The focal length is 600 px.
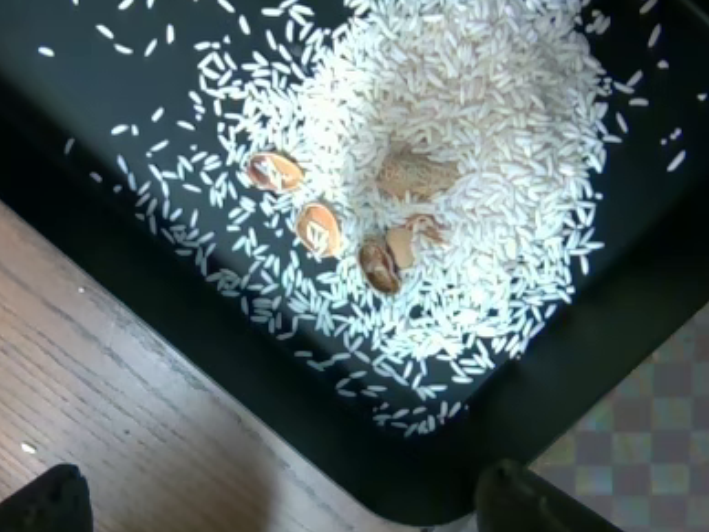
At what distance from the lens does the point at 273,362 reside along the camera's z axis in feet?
0.69

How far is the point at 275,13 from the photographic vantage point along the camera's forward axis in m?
0.19

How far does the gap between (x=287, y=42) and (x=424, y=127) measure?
5.3cm

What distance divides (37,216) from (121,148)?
0.04m

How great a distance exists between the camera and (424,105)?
0.625 feet

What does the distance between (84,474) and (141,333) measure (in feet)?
0.22

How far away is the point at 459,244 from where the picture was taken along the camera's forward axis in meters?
0.20

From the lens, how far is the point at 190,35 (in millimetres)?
195

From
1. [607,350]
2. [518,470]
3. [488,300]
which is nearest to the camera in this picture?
[518,470]

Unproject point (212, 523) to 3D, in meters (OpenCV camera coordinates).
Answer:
(-0.058, 0.105, 0.233)

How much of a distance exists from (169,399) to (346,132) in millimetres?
121

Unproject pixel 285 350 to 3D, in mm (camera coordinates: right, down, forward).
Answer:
(-25, 31, 214)

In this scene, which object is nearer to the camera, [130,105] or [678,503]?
[130,105]

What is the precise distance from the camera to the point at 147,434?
0.23 metres

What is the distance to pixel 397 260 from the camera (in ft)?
0.67

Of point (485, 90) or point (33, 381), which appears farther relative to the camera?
point (33, 381)

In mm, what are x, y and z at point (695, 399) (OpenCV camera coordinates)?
(115, 46, 216)

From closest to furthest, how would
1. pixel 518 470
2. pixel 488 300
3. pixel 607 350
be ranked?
pixel 518 470 < pixel 607 350 < pixel 488 300

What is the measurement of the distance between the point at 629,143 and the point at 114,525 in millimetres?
239

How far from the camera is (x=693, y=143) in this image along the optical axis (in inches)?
7.91

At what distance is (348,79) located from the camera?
19.6 cm

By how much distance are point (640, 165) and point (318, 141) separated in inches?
4.05

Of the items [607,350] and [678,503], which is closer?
[607,350]
